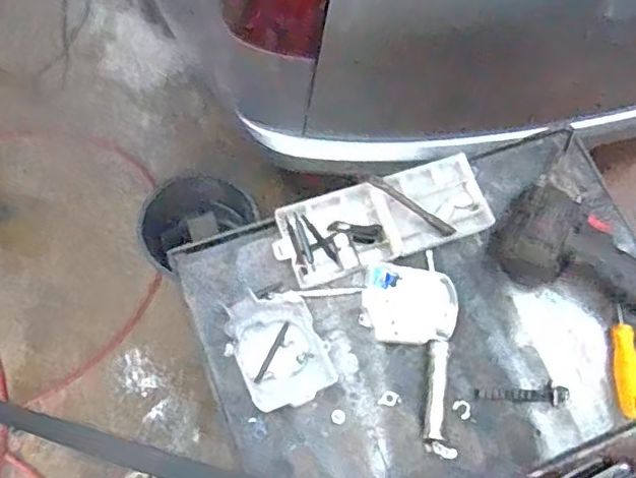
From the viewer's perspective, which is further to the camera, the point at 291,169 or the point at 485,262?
the point at 291,169

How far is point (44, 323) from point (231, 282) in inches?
39.60

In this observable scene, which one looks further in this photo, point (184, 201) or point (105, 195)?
point (105, 195)

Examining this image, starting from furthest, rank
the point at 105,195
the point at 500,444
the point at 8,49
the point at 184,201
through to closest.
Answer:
the point at 8,49 > the point at 105,195 > the point at 184,201 > the point at 500,444

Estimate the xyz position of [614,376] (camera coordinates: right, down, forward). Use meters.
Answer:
(0.290, 0.135, 0.594)

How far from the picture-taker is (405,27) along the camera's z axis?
124.5 cm

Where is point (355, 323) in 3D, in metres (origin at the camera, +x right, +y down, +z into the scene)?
(0.037, 0.084, 0.602)

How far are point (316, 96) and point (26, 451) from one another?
970 millimetres

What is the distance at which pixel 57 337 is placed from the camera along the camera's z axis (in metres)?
1.406

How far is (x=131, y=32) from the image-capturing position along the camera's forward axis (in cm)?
175.8

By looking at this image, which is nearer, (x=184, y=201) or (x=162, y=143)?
(x=184, y=201)

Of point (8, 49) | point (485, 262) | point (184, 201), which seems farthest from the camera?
point (8, 49)

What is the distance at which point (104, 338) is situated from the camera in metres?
1.409

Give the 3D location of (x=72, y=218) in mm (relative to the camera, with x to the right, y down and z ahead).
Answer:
(-611, -52, 1508)

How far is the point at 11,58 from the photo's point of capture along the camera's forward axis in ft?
5.592

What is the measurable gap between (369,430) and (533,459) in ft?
0.510

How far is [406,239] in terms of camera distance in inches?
24.77

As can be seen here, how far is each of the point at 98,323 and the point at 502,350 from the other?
108.2 cm

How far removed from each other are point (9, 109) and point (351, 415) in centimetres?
145.0

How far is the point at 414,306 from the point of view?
58.1cm

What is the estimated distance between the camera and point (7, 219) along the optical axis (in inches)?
58.53

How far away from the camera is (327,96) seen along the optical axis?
1.297m

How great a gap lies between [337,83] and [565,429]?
2.929 ft
